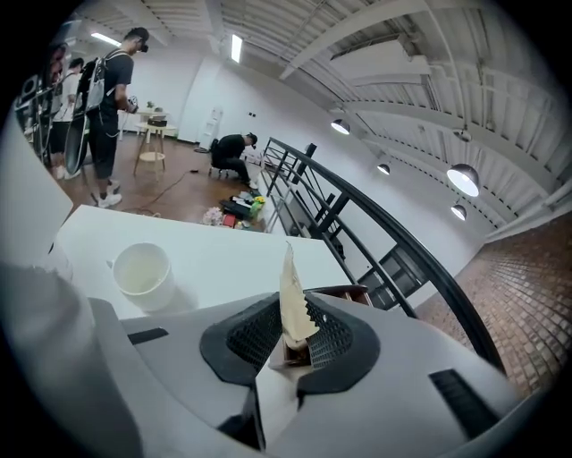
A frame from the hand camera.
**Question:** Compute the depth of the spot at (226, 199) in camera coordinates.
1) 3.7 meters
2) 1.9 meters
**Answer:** 2)

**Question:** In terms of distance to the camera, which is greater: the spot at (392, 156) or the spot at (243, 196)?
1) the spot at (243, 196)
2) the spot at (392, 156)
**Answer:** 2)

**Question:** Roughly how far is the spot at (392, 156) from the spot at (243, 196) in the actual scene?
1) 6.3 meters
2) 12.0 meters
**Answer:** 1)

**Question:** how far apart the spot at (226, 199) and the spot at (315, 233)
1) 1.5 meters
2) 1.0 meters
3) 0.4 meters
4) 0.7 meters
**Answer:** 1)

